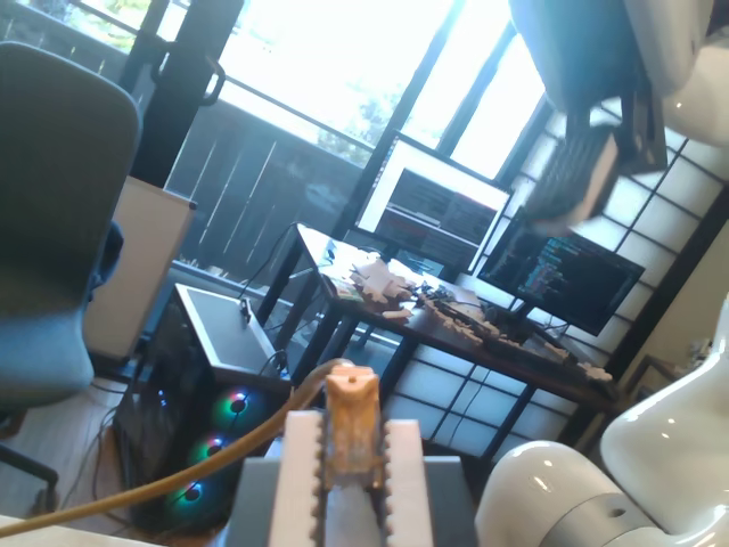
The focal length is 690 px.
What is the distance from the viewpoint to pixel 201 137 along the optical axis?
10.013ft

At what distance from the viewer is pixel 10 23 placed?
2530mm

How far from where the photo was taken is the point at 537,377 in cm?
217.7

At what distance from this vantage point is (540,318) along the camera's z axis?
2.713m

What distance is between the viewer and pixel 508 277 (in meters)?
2.518

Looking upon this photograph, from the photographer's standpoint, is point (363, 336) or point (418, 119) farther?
point (363, 336)

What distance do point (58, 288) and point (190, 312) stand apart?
38.5 cm

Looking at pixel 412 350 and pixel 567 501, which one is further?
pixel 412 350

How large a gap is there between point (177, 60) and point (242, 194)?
1.080 m

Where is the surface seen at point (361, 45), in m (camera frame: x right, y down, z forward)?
(-0.018, -1.003, 2.997)

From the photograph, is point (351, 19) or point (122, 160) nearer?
point (122, 160)

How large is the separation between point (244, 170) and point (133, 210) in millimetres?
1017

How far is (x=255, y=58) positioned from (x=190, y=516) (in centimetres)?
190.1

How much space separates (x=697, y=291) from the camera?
10.094 feet

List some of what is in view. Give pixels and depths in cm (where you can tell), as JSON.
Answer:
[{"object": "plug", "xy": [351, 427], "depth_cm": 12.9}, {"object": "cable", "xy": [173, 483]}]

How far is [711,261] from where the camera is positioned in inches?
120.52

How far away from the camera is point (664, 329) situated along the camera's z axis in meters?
3.155

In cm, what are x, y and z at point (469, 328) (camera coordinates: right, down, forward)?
(34.1, 16.4, 227.5)
